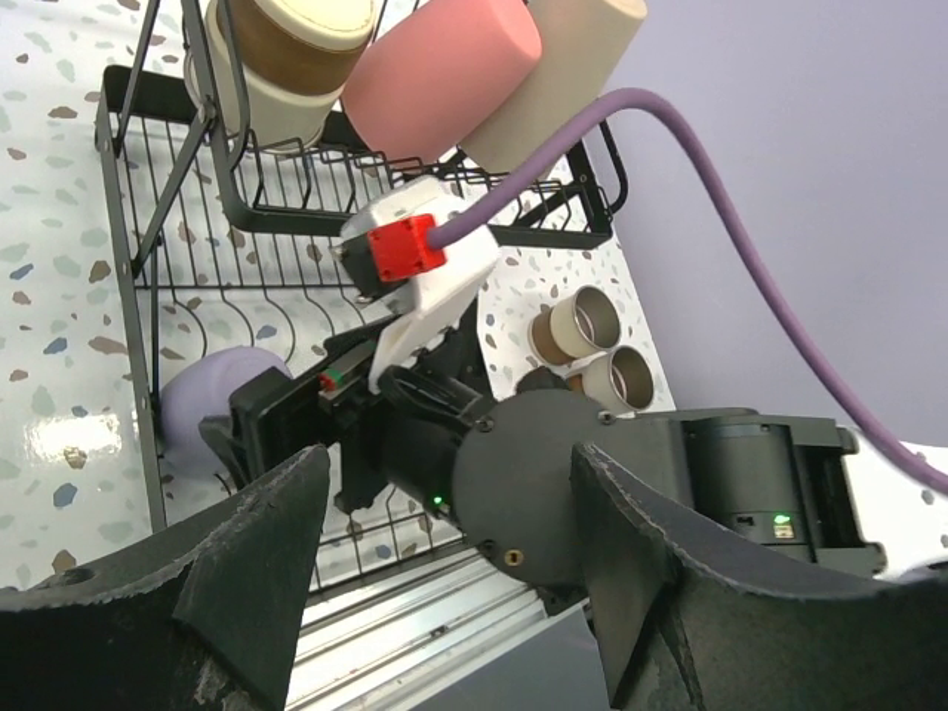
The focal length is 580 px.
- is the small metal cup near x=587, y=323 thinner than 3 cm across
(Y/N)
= N.
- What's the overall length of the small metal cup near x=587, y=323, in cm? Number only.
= 10.5
